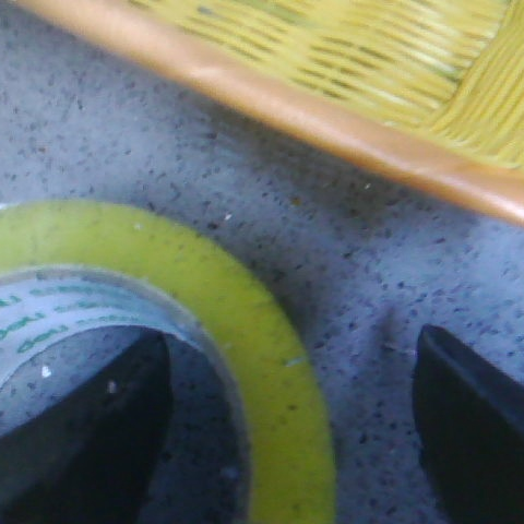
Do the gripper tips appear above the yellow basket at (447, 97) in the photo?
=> No.
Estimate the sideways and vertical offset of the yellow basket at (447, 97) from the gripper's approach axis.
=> Right 5.2 centimeters, up 5.4 centimeters.
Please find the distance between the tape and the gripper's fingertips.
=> 5.7 centimeters.
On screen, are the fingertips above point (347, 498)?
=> Yes.
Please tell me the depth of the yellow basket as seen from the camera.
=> 17.4 centimeters.
